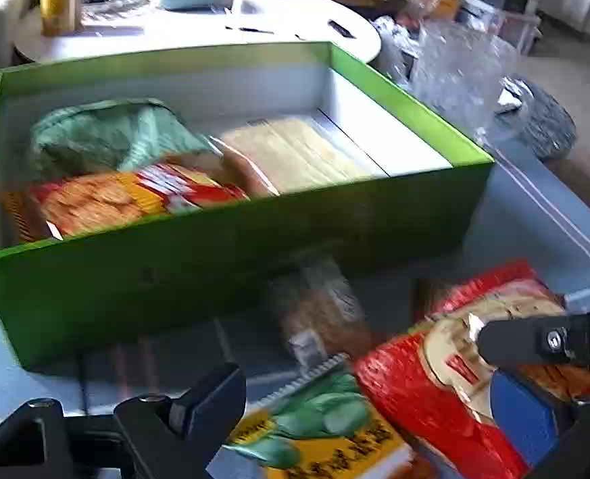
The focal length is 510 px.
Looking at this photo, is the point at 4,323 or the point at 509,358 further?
the point at 4,323

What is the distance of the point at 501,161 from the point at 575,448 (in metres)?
0.377

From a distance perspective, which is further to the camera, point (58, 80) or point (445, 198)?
point (58, 80)

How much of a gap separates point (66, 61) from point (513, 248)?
0.329 m

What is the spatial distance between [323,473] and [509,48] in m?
0.360

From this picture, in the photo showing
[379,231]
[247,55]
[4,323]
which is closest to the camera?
[4,323]

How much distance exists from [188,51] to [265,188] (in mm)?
138

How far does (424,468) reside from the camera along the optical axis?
0.184m

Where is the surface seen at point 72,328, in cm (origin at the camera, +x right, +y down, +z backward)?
(-9.8, 3.7, -20.4)

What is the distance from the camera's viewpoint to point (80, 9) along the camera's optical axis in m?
0.786

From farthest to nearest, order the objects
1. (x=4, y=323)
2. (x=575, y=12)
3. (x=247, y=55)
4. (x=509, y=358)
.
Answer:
(x=575, y=12) > (x=247, y=55) > (x=4, y=323) > (x=509, y=358)

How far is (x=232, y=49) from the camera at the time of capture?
14.34 inches

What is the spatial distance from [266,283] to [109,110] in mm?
153

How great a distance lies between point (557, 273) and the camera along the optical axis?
30.1cm

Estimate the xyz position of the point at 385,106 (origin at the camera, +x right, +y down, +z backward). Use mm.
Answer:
(62, -95, -347)

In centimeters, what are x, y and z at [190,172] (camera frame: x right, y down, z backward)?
(-5.9, -3.7, -28.1)

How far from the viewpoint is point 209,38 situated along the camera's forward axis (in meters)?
0.811

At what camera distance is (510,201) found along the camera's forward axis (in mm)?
362

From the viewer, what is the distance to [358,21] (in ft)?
3.303

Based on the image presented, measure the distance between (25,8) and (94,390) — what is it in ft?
2.975

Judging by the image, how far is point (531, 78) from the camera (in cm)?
234.4

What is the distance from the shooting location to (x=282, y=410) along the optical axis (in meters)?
0.194

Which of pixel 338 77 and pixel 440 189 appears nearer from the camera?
pixel 440 189
